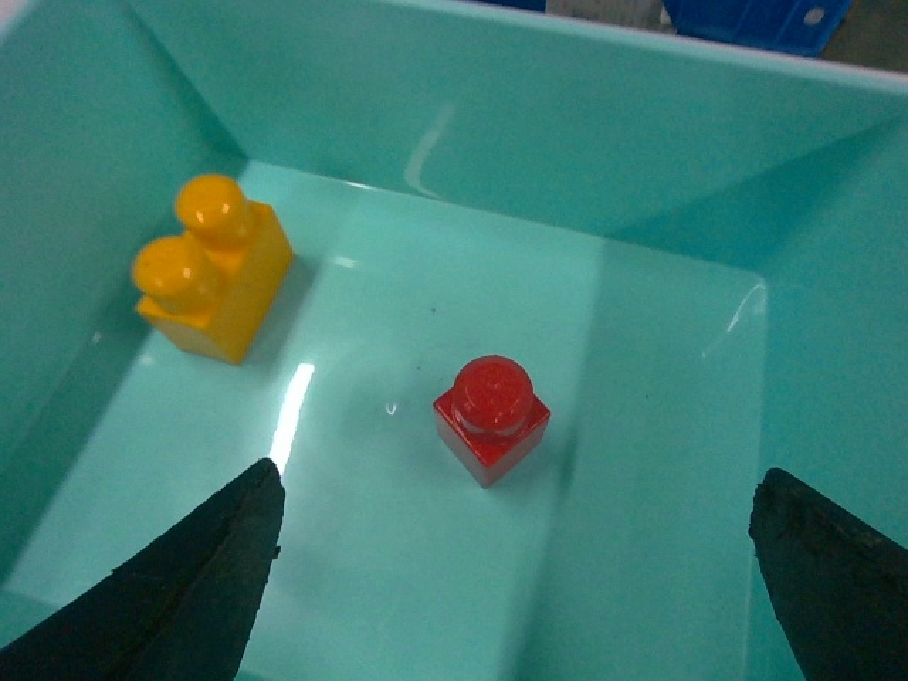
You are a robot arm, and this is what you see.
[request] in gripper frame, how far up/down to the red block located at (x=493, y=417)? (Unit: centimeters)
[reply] 3.6 centimetres down.
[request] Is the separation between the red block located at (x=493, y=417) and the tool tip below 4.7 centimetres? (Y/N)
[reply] N.
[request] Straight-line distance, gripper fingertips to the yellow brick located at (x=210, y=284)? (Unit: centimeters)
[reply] Roughly 15.5 centimetres.
